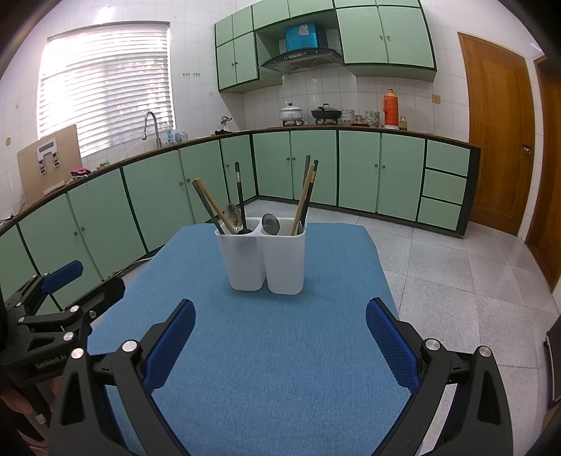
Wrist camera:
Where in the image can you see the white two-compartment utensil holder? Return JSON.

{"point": [268, 256]}

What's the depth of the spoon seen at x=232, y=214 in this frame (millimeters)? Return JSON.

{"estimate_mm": 380}

